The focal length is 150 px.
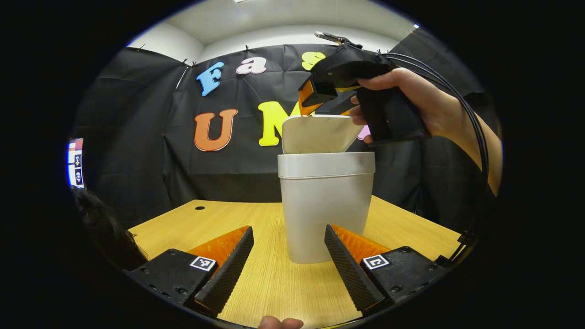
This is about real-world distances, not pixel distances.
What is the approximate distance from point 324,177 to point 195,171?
759mm

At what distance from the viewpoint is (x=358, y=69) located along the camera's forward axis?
10.4 cm

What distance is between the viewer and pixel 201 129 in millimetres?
711

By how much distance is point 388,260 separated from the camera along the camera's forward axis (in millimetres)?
58

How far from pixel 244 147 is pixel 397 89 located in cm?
70.5

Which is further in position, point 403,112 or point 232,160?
point 232,160

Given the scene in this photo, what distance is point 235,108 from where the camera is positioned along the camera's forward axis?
73.3 cm

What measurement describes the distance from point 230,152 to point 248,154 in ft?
0.338

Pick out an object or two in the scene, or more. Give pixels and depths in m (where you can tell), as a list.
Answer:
- tabletop (192, 224): 0.411 m
- bin (326, 205): 0.235 m
- lid (318, 134)

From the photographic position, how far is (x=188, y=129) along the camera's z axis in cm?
69.9

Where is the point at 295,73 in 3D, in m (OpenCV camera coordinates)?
(0.029, -0.669, 0.732)

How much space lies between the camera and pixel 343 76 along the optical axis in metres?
0.122

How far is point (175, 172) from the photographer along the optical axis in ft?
2.275

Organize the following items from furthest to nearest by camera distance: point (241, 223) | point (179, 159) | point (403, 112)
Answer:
point (179, 159), point (241, 223), point (403, 112)

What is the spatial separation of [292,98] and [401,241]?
34.59 inches

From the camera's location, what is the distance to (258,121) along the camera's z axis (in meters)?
0.729

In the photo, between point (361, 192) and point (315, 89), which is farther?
point (361, 192)

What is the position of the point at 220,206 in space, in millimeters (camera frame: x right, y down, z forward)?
(-332, 212, 618)
